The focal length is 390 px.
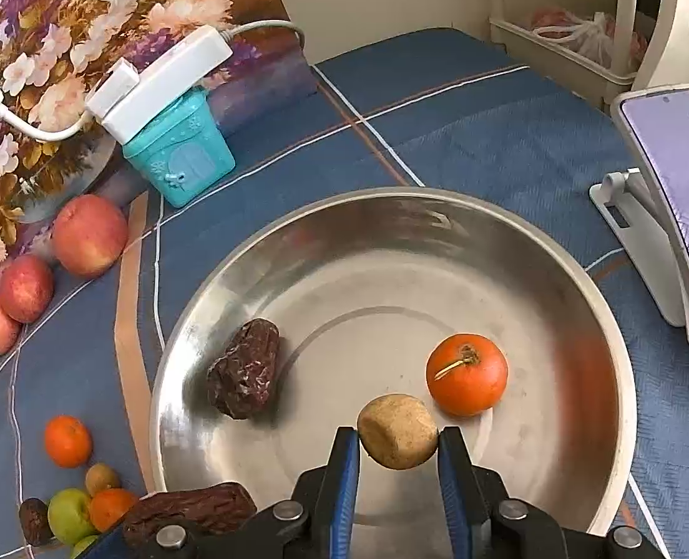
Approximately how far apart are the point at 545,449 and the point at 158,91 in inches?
13.60

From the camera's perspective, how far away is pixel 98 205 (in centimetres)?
29.4

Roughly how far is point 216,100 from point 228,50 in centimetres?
8.9

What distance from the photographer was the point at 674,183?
128 millimetres

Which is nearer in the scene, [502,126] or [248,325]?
[248,325]

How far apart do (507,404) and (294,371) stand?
0.366ft

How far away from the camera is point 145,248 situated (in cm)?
30.4

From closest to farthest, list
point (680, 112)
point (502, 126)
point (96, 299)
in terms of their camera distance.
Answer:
point (680, 112) → point (502, 126) → point (96, 299)

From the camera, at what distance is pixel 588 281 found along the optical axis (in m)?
0.147

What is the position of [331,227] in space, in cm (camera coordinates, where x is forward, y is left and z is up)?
(22.0, 0.8, 3.0)

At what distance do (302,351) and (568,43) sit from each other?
1.352ft

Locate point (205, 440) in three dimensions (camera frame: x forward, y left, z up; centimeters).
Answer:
(18.5, 7.8, -8.4)

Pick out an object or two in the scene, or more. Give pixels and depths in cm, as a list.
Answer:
- small orange [466,374]: 14.4 cm
- steel dish [602,311]: 13.8 cm
- dark wrinkled date [244,369]: 17.8 cm
- stand [648,252]: 17.3 cm
- tan longan [397,431]: 10.7 cm

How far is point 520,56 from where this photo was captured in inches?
15.19

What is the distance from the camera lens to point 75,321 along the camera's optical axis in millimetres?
291

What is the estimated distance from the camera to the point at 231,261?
21.5 cm

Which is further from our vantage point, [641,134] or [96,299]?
[96,299]

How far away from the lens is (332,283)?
8.74 inches
